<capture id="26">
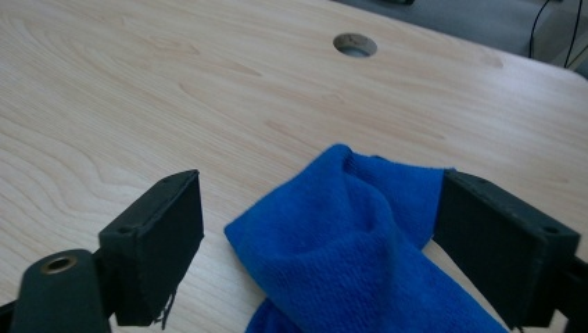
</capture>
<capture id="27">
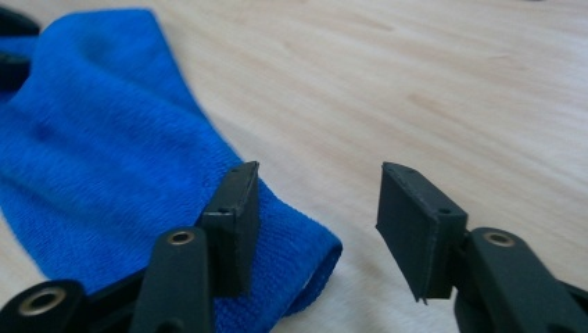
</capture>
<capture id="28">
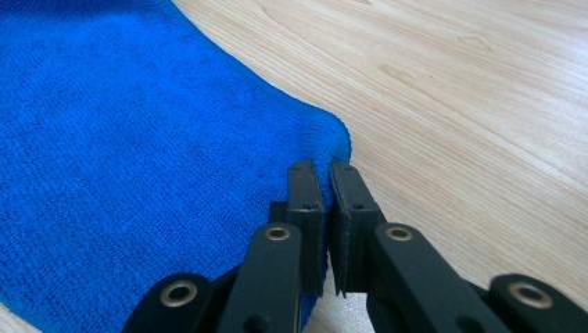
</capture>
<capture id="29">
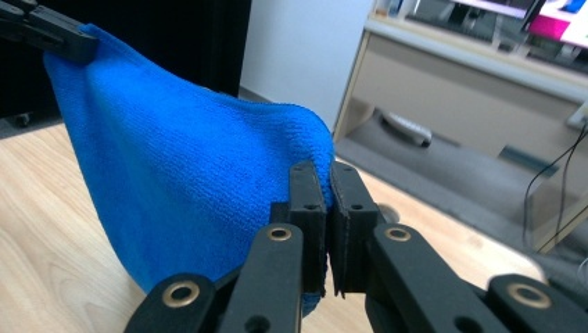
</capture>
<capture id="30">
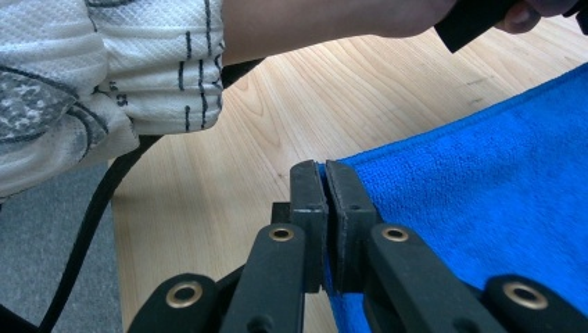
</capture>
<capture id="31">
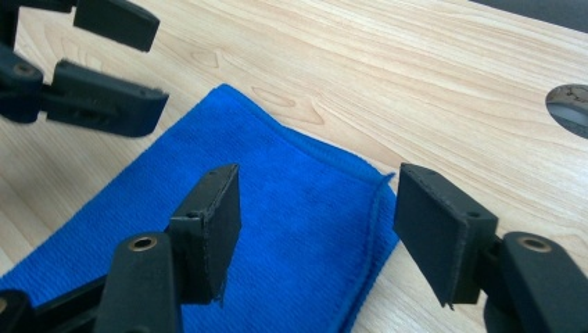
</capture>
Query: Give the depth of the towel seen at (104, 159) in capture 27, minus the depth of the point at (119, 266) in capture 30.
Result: -44 millimetres.
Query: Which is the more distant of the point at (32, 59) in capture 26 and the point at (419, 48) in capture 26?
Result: The point at (419, 48) in capture 26.
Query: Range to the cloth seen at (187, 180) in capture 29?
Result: 140 millimetres.
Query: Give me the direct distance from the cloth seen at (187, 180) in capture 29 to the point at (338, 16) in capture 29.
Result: 1539 millimetres.
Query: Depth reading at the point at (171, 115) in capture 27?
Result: 142 millimetres.
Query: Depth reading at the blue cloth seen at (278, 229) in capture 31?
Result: 156 millimetres.
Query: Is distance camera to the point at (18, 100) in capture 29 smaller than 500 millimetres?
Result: No.
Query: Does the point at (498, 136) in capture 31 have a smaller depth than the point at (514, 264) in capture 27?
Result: No.
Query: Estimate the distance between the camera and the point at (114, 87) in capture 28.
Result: 157 millimetres.
